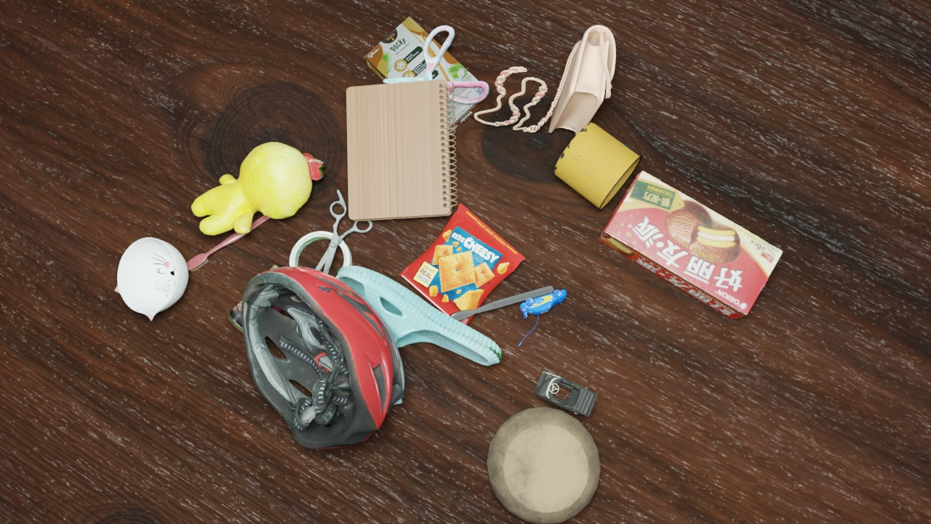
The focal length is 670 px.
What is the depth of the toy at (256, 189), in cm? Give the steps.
Opposite edges: (210, 235), (305, 154)
Physical span across the line of sight ≈ 19.4 cm
Span in pixels = √((305 − 210)² + (235 − 154)²) = 125 px
Depth = focal length × physical span ÷ span in pixels = 670 × 19.4 ÷ 125 = 104.0 cm
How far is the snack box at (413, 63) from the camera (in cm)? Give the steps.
Opposite edges: (394, 29), (469, 115)
Physical span across the line of sight ≈ 18.6 cm
Span in pixels = √((469 − 394)² + (115 − 29)²) = 114 px
Depth = focal length × physical span ÷ span in pixels = 670 × 18.6 ÷ 114 = 109.3 cm
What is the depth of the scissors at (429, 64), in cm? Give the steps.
Opposite edges: (445, 25), (387, 84)
Physical span across the line of sight ≈ 13.2 cm
Span in pixels = √((445 − 387)² + (84 − 25)²) = 83 px
Depth = focal length × physical span ÷ span in pixels = 670 × 13.2 ÷ 83 = 106.6 cm
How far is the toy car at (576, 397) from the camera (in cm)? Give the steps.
Opposite edges: (537, 382), (593, 406)
Physical span across the line of sight ≈ 8.8 cm
Span in pixels = √((593 − 537)² + (406 − 382)²) = 61 px
Depth = focal length × physical span ÷ span in pixels = 670 × 8.8 ÷ 61 = 96.7 cm
